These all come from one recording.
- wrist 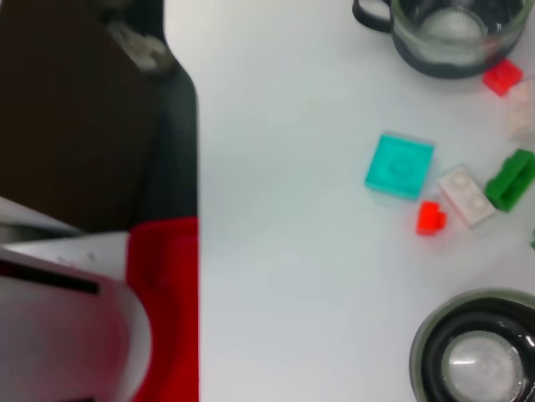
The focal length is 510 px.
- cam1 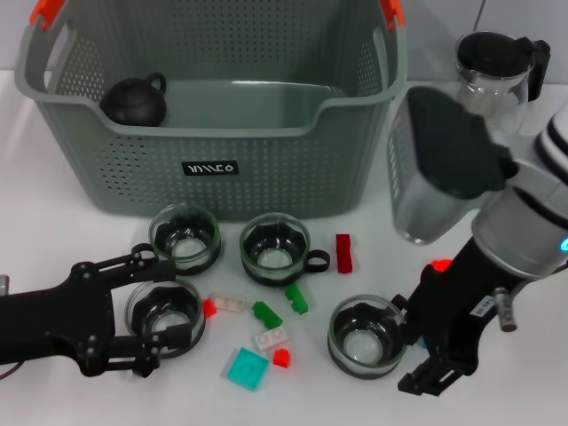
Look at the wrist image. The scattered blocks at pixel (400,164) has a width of 3.2cm.
